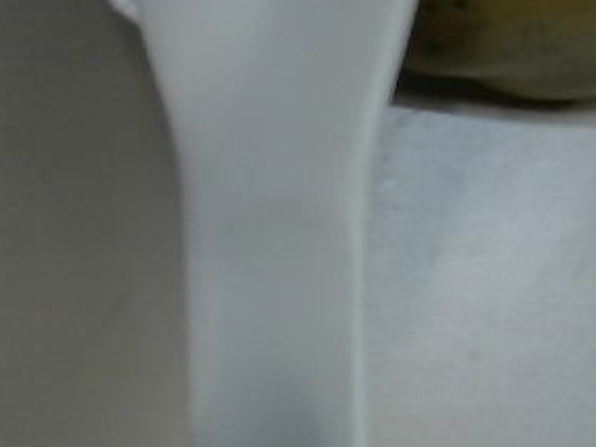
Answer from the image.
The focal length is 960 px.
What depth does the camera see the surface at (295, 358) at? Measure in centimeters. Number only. 13
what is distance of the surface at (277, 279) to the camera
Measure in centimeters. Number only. 13
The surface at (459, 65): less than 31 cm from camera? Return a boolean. true
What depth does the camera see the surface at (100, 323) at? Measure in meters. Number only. 0.23
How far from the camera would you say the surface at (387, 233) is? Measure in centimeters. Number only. 26
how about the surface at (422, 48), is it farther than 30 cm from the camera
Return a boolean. false
